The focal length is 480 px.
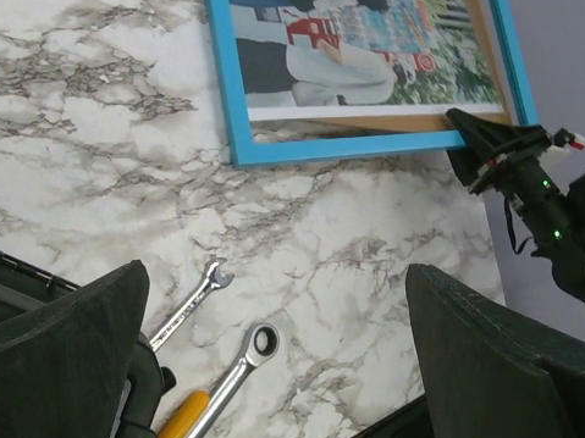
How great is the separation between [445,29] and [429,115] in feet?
0.45

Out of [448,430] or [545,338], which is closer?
[545,338]

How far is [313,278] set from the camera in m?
0.54

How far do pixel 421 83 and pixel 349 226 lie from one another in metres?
0.20

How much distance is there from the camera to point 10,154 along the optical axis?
1.195 feet

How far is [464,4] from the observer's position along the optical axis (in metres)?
0.66

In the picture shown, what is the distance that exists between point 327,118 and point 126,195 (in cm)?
24.4

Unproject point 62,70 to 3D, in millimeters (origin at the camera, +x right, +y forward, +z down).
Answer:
(-193, 401, -125)

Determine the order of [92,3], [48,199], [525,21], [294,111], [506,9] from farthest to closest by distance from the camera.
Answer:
[525,21]
[506,9]
[294,111]
[92,3]
[48,199]

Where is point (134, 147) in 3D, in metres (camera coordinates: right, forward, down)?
(-0.142, 0.431, -0.065)

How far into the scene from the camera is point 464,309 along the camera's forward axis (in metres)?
0.10

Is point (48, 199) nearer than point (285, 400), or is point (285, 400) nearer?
point (48, 199)

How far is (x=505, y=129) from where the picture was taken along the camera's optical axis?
0.59 metres

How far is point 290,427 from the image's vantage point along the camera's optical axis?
485 mm

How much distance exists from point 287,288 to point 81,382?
41.7 centimetres

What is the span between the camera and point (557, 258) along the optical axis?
0.53 metres

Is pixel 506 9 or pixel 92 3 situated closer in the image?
pixel 92 3

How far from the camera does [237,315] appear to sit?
1.541ft

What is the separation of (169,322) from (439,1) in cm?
54.7

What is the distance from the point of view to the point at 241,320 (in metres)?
0.47

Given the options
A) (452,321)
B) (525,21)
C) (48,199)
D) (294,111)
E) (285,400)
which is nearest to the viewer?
(452,321)

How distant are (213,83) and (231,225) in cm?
15.0

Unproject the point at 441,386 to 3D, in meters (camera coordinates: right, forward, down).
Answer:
(0.036, 0.116, 0.041)
